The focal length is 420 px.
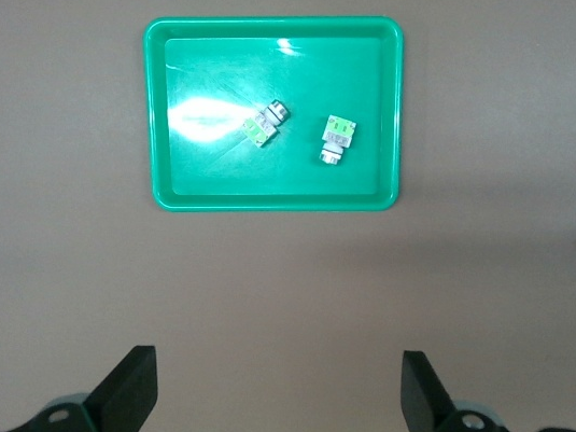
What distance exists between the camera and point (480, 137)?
0.574m

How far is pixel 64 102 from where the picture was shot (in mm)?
586

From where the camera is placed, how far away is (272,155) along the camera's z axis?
1.931ft

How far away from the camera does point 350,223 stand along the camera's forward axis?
0.600m

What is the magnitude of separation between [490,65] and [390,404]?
1.718 feet

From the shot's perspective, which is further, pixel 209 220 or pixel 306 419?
pixel 306 419

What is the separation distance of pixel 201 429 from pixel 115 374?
612 mm

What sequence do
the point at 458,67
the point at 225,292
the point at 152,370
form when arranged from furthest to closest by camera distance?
the point at 225,292, the point at 458,67, the point at 152,370

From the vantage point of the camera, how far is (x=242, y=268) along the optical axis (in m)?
0.617

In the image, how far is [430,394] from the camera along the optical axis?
0.387 feet

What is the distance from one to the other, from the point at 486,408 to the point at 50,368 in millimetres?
684

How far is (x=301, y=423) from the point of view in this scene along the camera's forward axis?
0.656m

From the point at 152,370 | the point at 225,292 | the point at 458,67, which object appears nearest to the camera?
the point at 152,370

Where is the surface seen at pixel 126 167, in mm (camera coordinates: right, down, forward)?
(-227, -68, 598)

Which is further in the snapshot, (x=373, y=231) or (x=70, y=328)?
(x=70, y=328)

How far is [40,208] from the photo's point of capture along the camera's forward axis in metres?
0.612

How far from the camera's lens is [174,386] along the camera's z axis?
0.652 meters

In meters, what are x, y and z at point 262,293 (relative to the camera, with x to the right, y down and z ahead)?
(-0.038, 0.115, 0.622)

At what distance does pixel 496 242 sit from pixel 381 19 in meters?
0.353

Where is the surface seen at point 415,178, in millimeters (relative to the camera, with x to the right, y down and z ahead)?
(181, -54, 587)

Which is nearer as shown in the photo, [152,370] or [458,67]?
[152,370]

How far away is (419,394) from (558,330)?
2.074 ft

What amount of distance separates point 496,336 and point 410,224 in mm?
225
